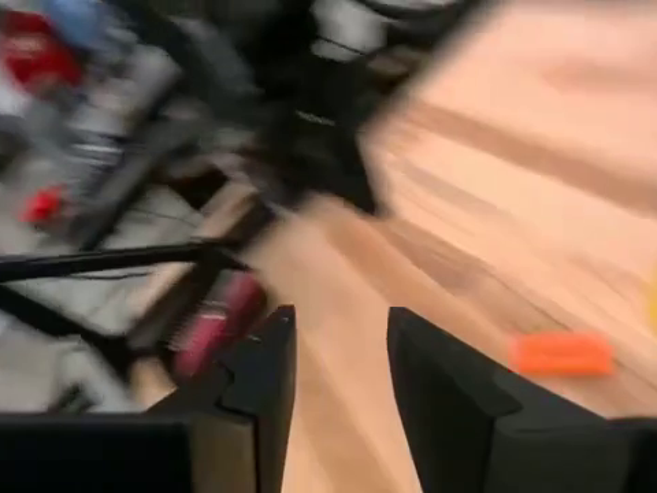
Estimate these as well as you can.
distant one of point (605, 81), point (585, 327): Point (605, 81)
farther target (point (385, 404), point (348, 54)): Point (385, 404)
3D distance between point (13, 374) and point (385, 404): 368.5 cm
